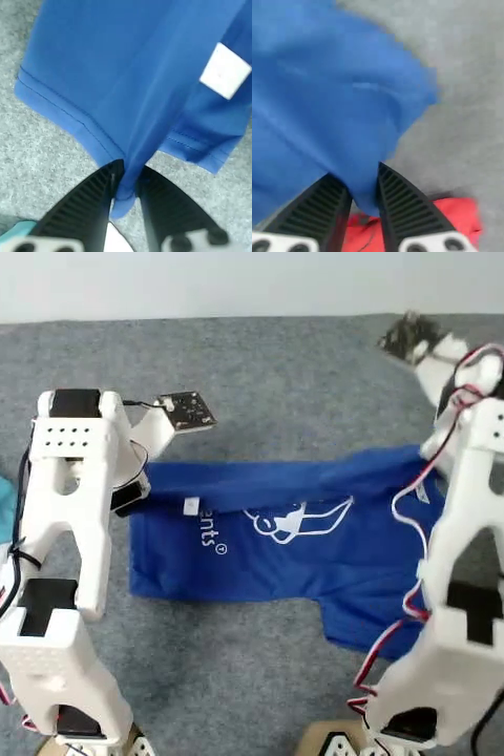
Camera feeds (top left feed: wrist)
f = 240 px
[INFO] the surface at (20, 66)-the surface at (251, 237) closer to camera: the surface at (20, 66)
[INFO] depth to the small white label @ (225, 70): 16 cm
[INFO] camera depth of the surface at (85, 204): 10 cm
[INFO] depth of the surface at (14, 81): 18 cm
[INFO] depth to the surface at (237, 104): 17 cm
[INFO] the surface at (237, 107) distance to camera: 17 cm
